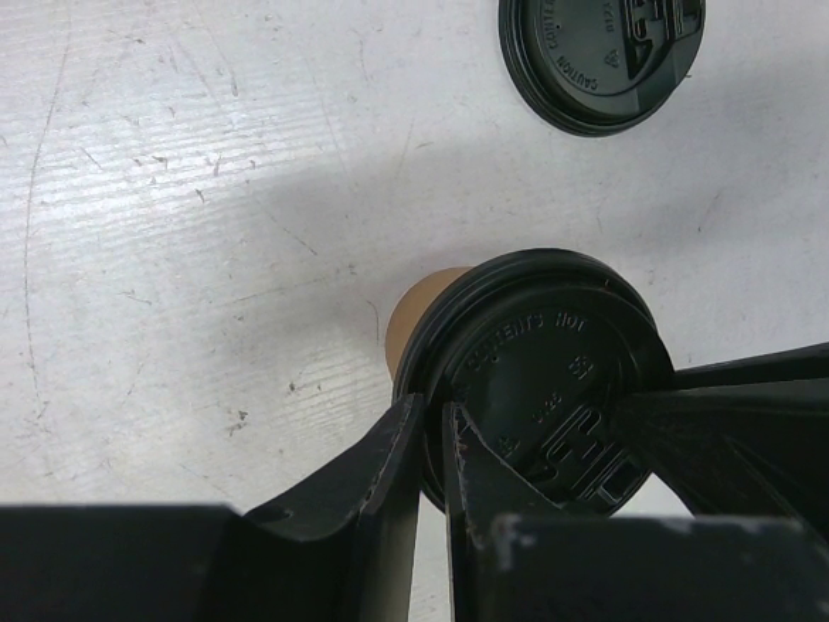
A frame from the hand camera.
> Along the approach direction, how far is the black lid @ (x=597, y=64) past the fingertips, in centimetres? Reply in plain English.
In the pointing direction, the distance still to close between the jaws and the black lid @ (x=597, y=64) is 15.4 cm.
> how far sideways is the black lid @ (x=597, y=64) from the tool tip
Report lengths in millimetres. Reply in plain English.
The horizontal offset in the image from the tool tip to the black lid @ (x=597, y=64) is 63 mm right.
